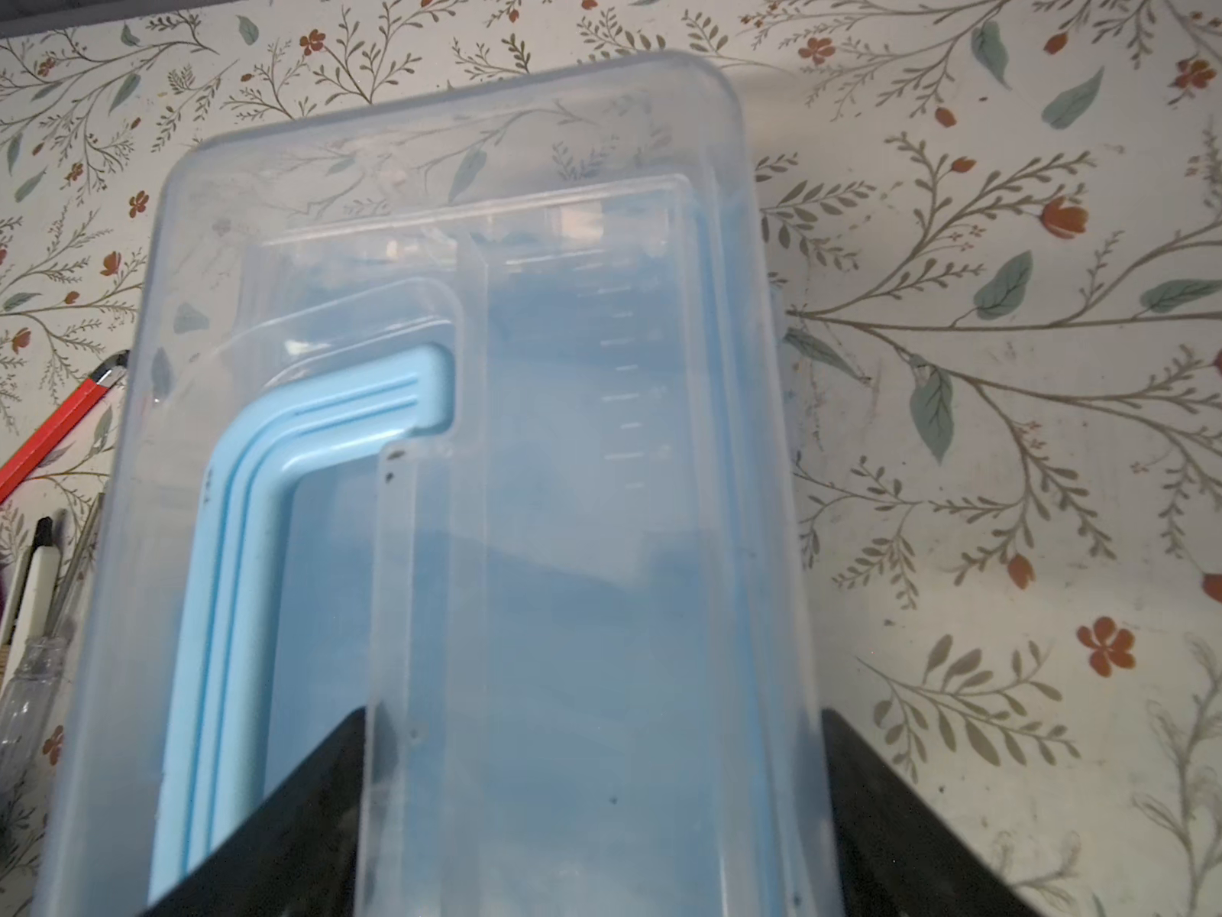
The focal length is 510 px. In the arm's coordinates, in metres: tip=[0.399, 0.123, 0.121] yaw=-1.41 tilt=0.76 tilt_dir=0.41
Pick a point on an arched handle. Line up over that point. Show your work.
Arched handle: at (241, 556)
Where the gripper would land: (657, 663)
Offset right in the picture ≈ -0.065 m
Offset up in the picture ≈ 0.031 m
Picture right, in the arm's axes = (cos(yaw), sin(yaw)) = (cos(-1.41), sin(-1.41)) = (0.160, -0.987)
Picture up, in the arm's axes = (-sin(yaw), cos(yaw)) = (0.987, 0.160)
Move = offset right × picture right + offset up × picture up = -0.065 × (0.160, -0.987) + 0.031 × (0.987, 0.160) = (0.020, 0.069) m
Goal = tip + move = (0.399, 0.123) + (0.020, 0.069) = (0.419, 0.192) m
Length of the move = √(0.020² + 0.069²) = 0.072 m
Already lined up (within 0.02 m)? 0.072 ≥ 0.02, so no
